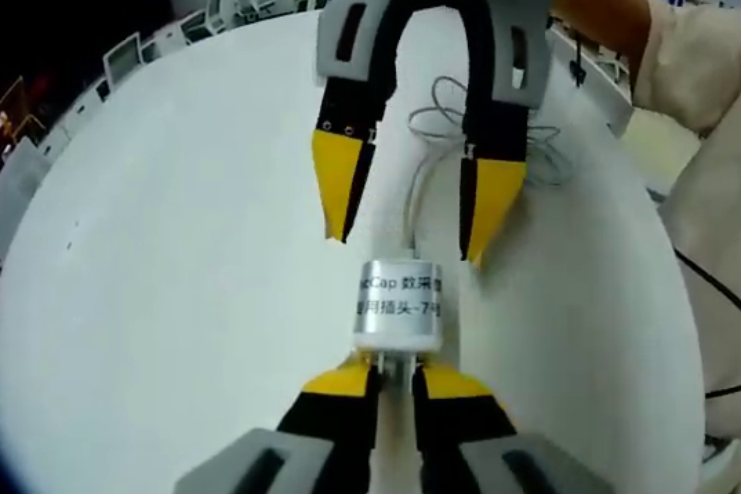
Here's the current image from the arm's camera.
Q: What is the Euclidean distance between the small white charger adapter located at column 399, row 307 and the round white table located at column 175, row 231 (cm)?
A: about 19.2 centimetres
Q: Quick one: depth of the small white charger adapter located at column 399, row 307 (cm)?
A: about 10.4 centimetres
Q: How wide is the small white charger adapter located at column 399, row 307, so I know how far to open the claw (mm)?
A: about 31 millimetres
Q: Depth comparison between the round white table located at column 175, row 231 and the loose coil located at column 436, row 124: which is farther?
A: the loose coil
